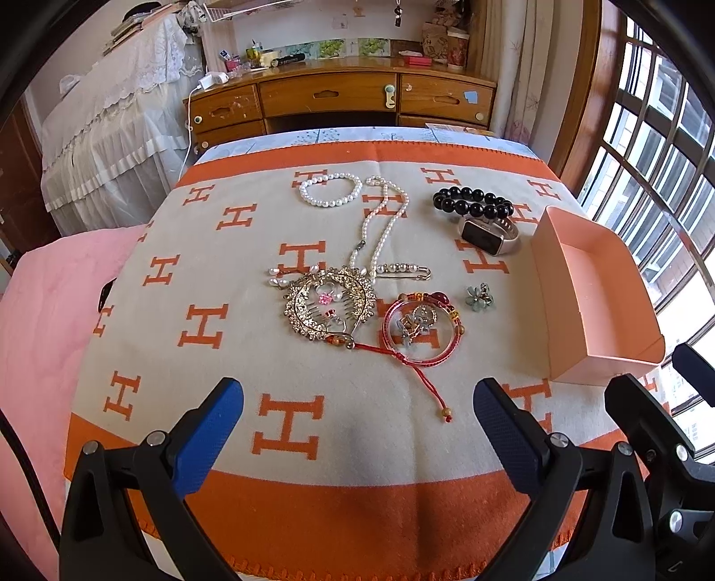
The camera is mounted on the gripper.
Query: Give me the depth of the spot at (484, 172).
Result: 33.7 cm
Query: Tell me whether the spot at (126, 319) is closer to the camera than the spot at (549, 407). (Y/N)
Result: N
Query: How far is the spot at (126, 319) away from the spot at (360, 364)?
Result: 25.4 cm
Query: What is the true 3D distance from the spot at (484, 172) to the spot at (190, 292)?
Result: 40.6 cm
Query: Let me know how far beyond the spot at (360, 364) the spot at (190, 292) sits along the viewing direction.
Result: 4.3 cm
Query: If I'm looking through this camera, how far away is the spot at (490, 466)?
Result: 14.3 cm
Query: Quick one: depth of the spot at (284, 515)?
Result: 13.3 cm
